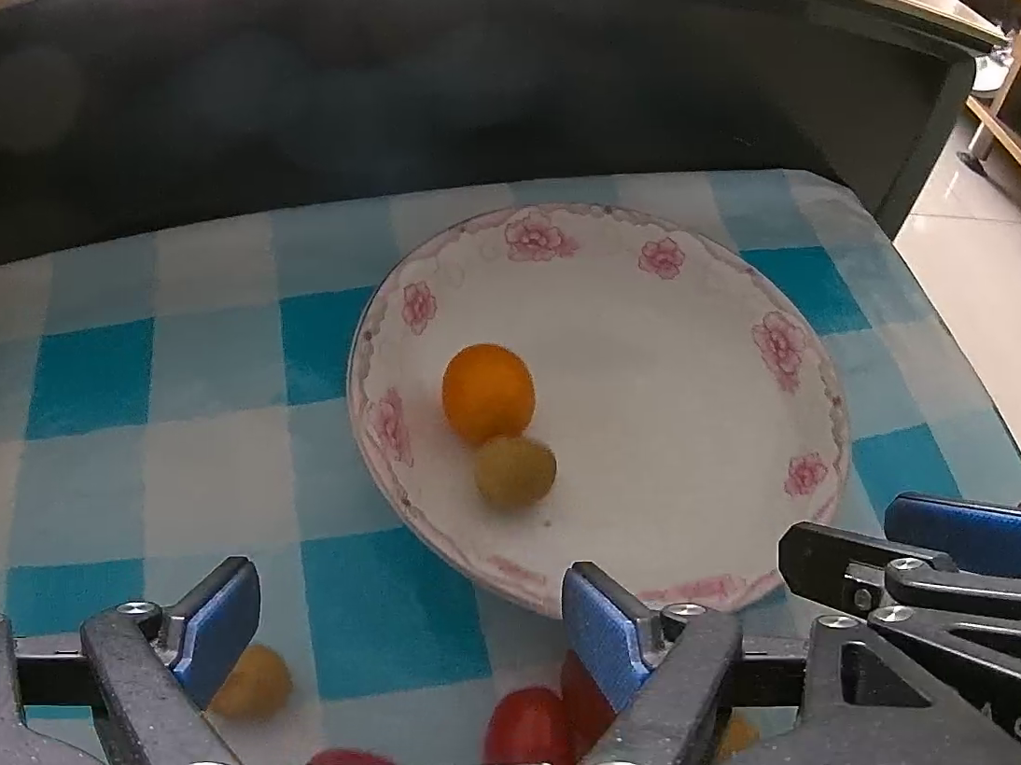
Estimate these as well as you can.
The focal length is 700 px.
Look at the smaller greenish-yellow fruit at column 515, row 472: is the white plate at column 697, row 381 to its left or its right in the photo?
right
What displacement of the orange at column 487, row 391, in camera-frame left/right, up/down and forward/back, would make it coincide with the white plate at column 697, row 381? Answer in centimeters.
right by 9.0, up by 0.6 and forward by 3.3
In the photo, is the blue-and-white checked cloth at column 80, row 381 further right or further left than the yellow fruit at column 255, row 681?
left
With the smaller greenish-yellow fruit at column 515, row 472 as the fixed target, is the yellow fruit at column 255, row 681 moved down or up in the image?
up
